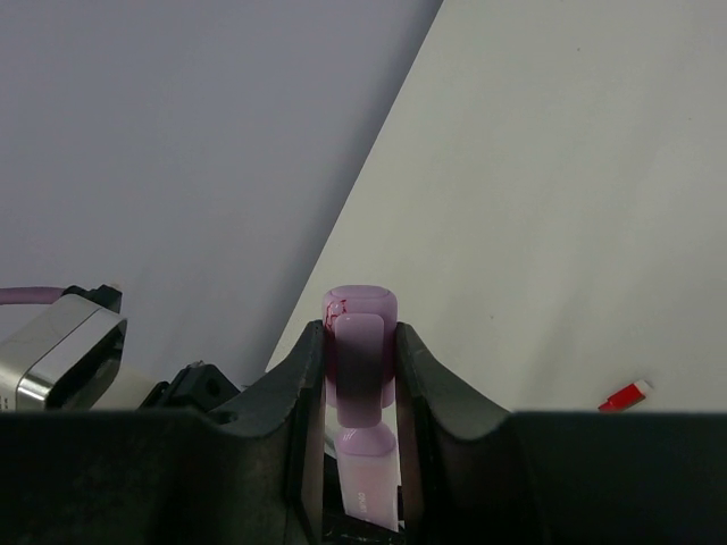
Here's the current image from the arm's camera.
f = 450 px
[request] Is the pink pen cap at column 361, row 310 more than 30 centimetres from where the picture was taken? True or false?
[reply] false
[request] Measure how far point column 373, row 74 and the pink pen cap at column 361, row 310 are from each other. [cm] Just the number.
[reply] 63.9
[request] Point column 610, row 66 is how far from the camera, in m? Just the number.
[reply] 0.458
